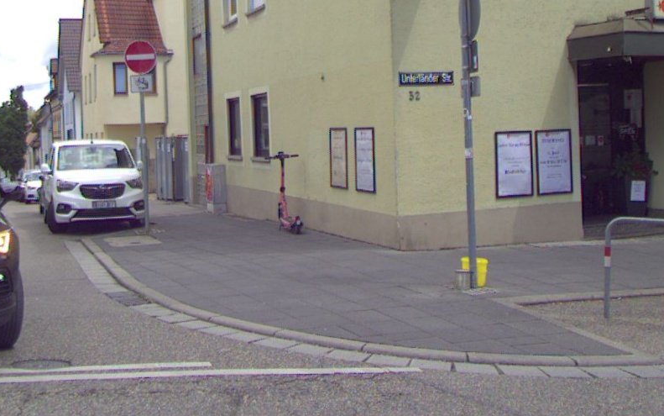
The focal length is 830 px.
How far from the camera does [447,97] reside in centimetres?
1127

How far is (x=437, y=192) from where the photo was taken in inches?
447

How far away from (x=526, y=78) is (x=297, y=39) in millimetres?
3902

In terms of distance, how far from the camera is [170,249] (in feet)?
35.5

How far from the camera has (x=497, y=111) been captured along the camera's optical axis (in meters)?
11.8

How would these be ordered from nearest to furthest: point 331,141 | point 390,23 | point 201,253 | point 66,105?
point 201,253
point 390,23
point 331,141
point 66,105

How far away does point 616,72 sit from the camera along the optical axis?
14.1 m

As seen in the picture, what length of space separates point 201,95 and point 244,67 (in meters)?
4.43

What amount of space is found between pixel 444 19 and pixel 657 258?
3.86m

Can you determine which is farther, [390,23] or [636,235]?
[636,235]

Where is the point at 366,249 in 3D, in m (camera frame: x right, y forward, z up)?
(0.40, 10.29, -0.47)

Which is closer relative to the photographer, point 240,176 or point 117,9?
point 240,176

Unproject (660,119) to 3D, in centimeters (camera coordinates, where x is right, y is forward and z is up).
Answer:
(503, 1350, 134)

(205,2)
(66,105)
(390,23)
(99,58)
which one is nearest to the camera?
(390,23)

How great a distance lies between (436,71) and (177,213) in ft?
21.3

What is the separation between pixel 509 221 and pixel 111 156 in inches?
288

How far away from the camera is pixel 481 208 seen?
11729mm

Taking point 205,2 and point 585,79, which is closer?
point 585,79

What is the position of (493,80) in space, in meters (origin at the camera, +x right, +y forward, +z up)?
(2.19, 11.64, 1.70)

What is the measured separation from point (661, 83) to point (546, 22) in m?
2.51

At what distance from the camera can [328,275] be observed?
28.8 feet

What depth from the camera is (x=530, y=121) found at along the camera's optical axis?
474 inches

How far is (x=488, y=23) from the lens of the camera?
1156cm
